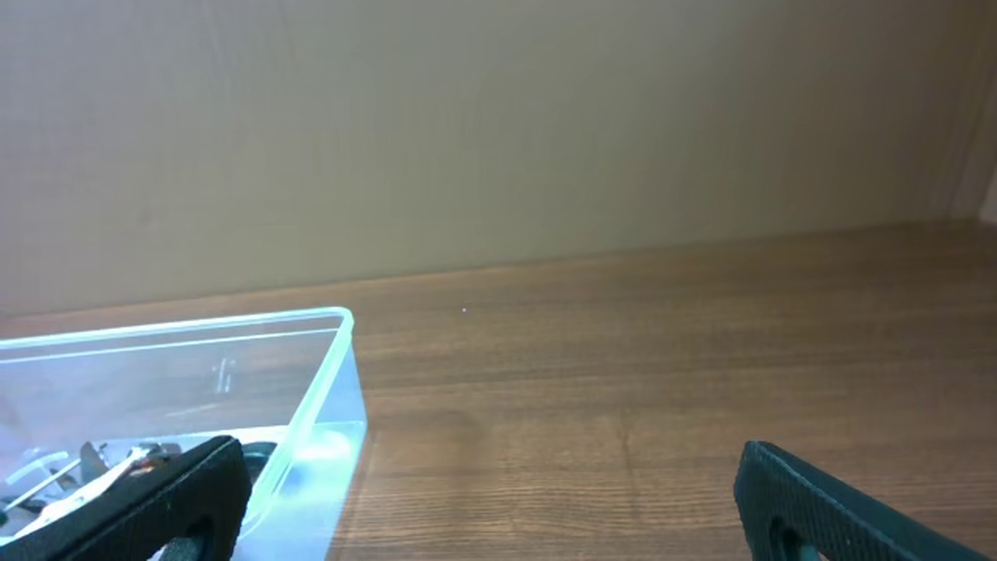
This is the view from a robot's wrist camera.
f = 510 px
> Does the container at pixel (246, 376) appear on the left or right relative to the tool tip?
left
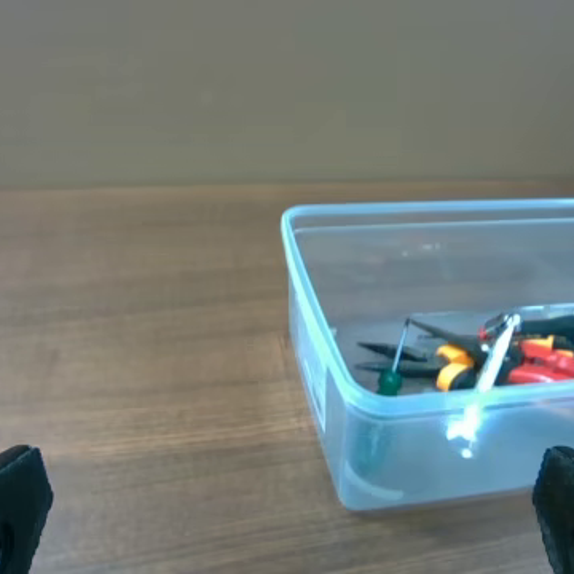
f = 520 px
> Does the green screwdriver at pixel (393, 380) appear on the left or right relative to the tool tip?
right
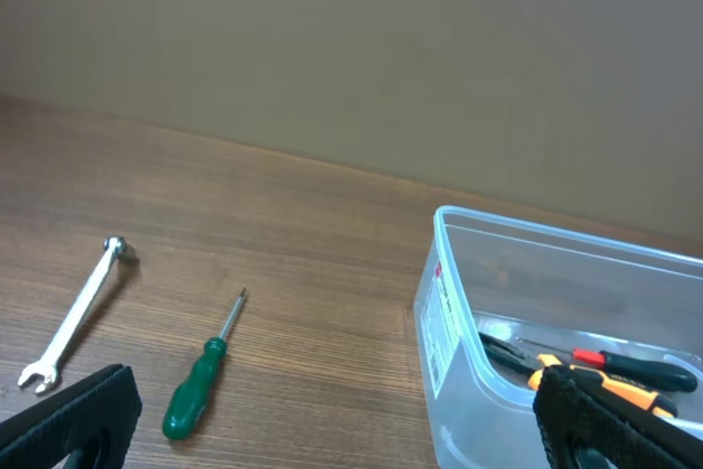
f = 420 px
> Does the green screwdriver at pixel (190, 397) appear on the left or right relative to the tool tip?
left
